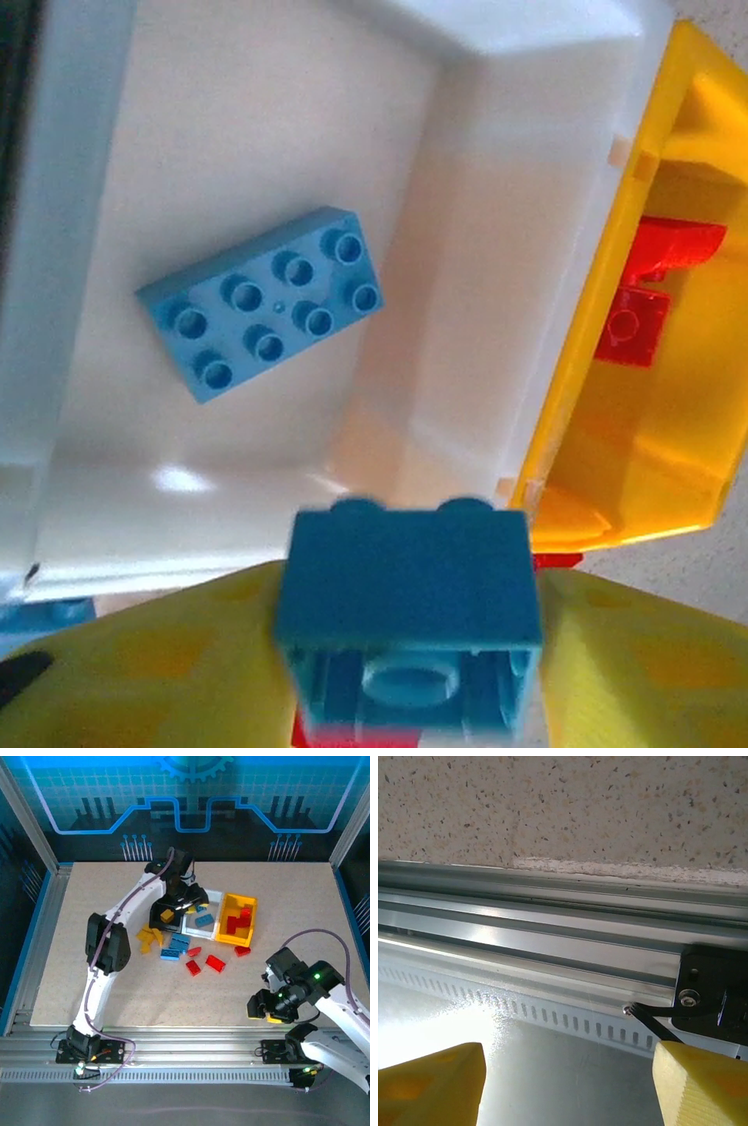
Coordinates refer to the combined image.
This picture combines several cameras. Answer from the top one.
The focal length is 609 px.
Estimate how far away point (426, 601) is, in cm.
8.0
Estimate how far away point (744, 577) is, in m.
0.475
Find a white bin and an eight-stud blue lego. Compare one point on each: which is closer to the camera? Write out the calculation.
White bin: at (53, 312), depth ≈ 9.2 cm
Eight-stud blue lego: at (262, 304), depth ≈ 16.4 cm
Depths: 9.2 < 16.4
Closer to the camera: white bin
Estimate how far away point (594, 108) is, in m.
0.149
